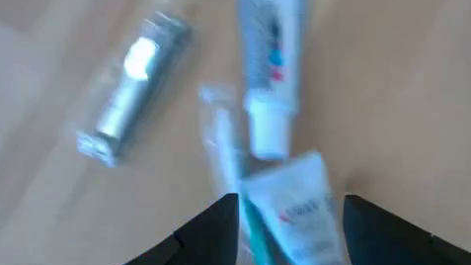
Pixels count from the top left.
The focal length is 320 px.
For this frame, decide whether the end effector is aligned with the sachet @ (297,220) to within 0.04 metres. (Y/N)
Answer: Y
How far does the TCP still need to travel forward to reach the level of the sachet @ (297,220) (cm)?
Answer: Looks like 2 centimetres.
